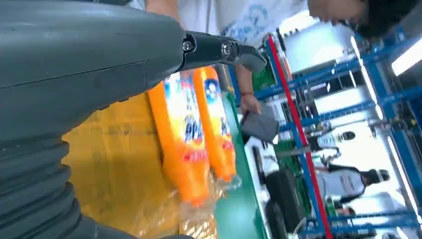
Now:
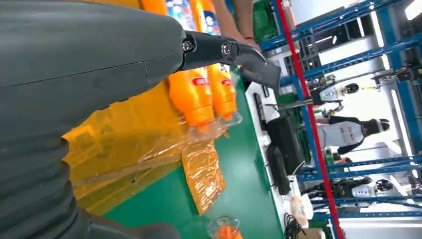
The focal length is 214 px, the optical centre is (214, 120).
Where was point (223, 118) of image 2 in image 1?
[223, 180]
